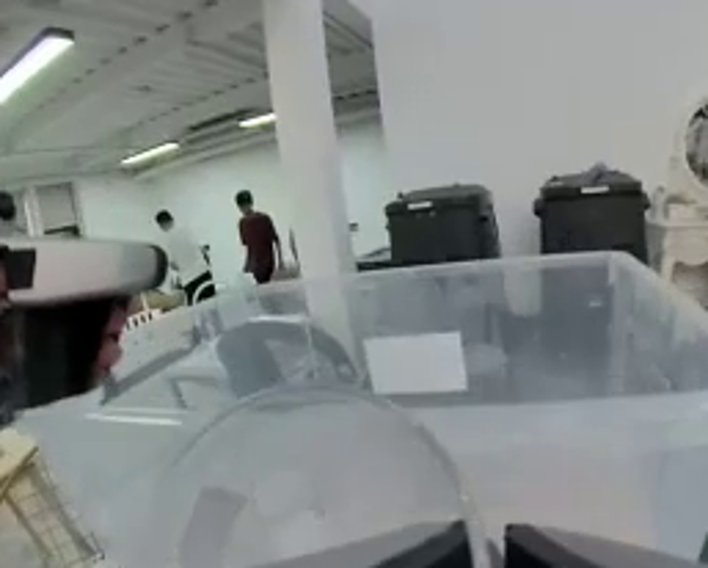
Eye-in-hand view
Query: Does the bin at pixel <552, 351> fall at a range of less than 0.36 m from the camera?
Result: No
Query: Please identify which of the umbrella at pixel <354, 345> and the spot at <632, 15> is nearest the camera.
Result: I can't tell, because I don't see any umbrella.
